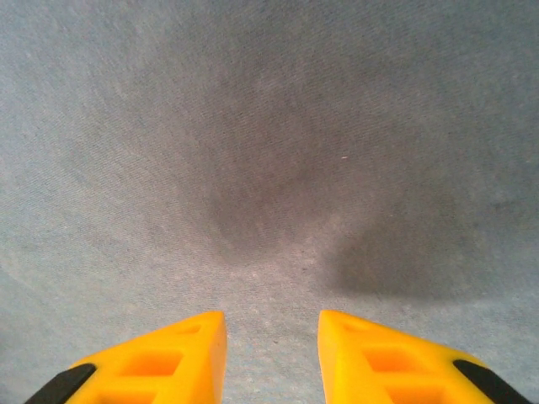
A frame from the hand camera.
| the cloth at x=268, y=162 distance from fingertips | 4.6 cm |
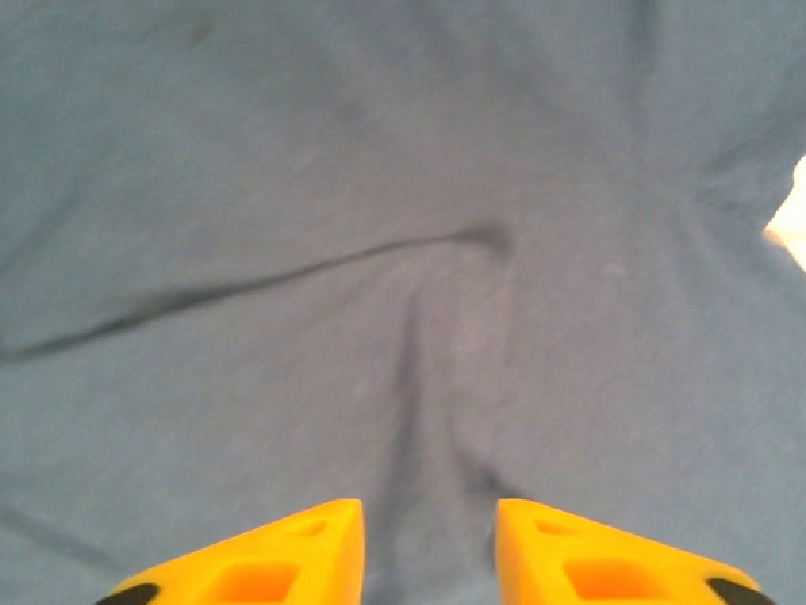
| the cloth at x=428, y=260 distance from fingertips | 11.7 cm |
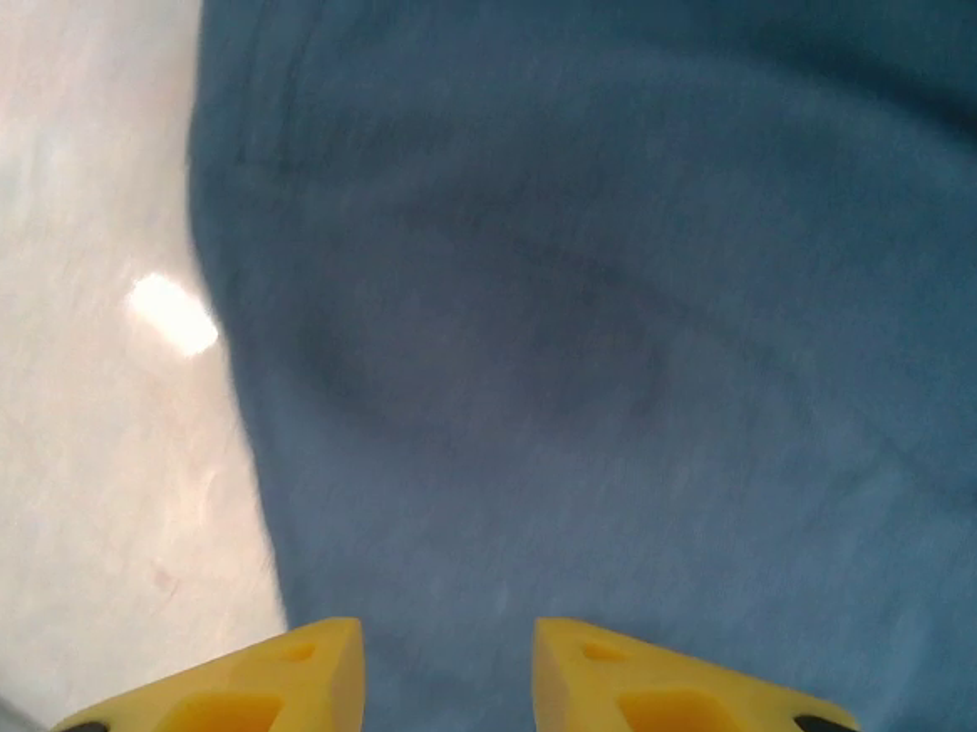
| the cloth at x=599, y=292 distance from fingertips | 6.6 cm |
